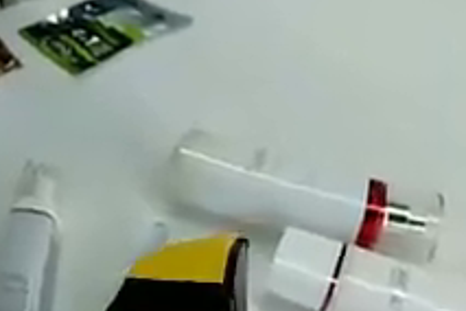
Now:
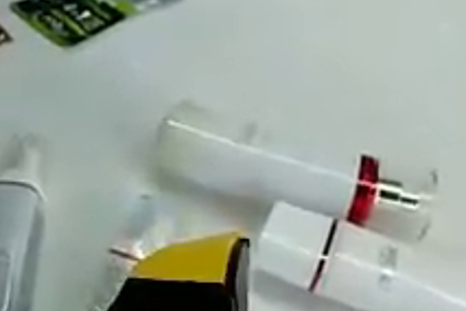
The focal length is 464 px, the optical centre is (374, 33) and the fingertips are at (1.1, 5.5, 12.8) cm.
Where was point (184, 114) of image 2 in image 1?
[196, 142]
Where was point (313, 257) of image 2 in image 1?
[324, 280]
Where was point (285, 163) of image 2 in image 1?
[296, 189]
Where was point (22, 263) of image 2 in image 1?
[40, 290]
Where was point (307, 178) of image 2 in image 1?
[317, 203]
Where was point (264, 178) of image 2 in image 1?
[275, 204]
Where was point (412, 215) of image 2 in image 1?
[420, 237]
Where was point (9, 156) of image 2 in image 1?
[24, 183]
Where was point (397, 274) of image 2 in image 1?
[407, 296]
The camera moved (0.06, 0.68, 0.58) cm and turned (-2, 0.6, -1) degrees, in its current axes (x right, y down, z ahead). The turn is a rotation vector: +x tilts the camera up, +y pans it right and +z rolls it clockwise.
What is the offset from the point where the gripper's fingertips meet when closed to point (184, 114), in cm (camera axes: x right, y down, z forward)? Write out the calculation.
In image 1: (196, 142)
Lens distortion: too large to triangulate
Depth ~ 25.2 cm
Right of the camera ~ -11.1 cm
Down from the camera ~ 4.8 cm
From the fingertips = (right, down, depth) - fingertips = (-11.1, 4.8, 25.2) - (1.1, 5.5, 12.8) = (-12.2, -0.7, 12.4) cm
Is that point where the fingertips would close? no
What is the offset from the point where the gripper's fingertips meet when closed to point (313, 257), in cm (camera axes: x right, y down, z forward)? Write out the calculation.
In image 1: (324, 280)
Lens distortion: too large to triangulate
Depth ~ 20.2 cm
Right of the camera ~ -2.9 cm
Down from the camera ~ 10.7 cm
From the fingertips = (right, down, depth) - fingertips = (-2.9, 10.7, 20.2) - (1.1, 5.5, 12.8) = (-4.0, 5.2, 7.4) cm
Is that point where the fingertips would close? no
